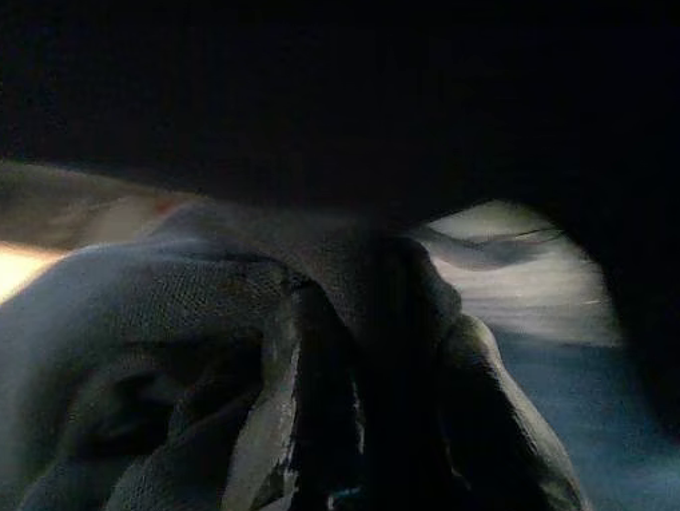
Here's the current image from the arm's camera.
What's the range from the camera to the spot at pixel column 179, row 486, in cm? The estimated depth of the spot at pixel column 179, row 486 from the camera is 8.4 cm.
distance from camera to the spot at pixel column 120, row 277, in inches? The depth of the spot at pixel column 120, row 277 is 3.9 in.
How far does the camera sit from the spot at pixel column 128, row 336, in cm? Looking through the camera, the spot at pixel column 128, row 336 is about 10.5 cm away.
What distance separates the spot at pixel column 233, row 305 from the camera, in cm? The spot at pixel column 233, row 305 is at a depth of 10.7 cm.
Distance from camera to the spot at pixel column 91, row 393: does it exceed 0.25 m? no
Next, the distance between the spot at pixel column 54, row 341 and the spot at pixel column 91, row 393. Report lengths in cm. The direct distance between the spot at pixel column 54, row 341 and the spot at pixel column 91, row 393 works out to 1.3 cm.
